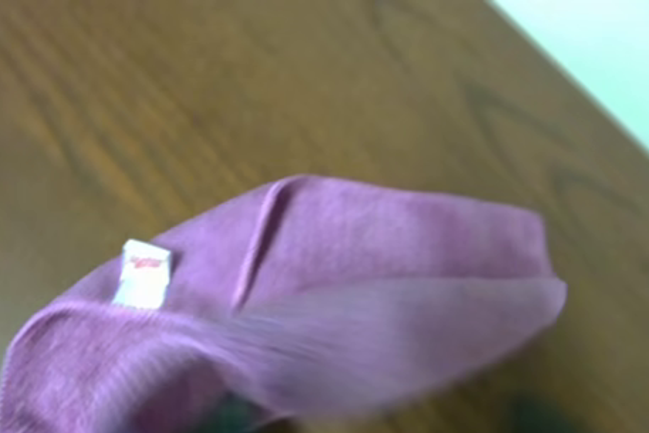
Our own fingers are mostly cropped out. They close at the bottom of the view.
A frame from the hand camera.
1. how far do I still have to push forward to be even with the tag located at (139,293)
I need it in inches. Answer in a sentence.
The forward offset of the tag located at (139,293) from the gripper's fingertips along the approach axis is 4.9 in.
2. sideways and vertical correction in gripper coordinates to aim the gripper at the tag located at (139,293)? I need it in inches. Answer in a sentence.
To center the tag located at (139,293) on the tool axis, the gripper moves 4.5 in left and 1.6 in down.
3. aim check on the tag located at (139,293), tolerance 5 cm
no
